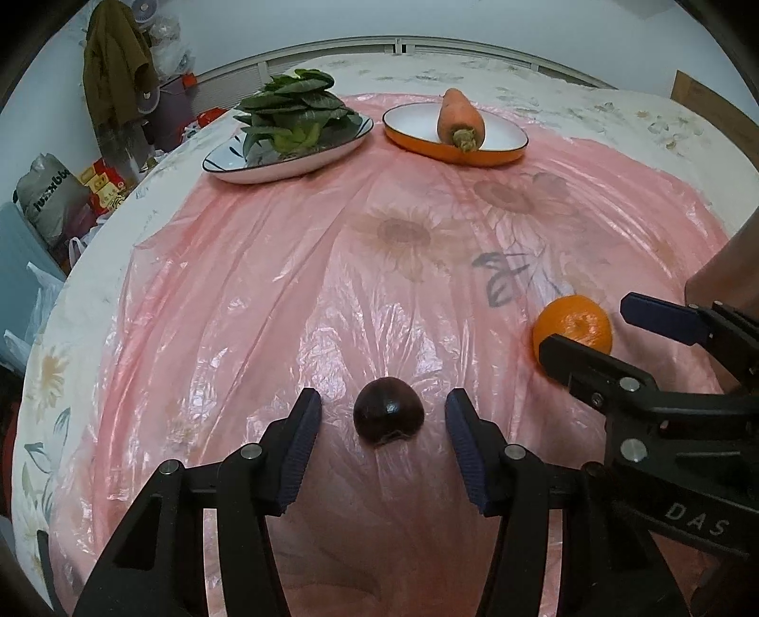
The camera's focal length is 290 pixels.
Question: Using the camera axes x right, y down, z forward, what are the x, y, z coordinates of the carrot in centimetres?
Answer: [7.4, -19.3, 22.1]

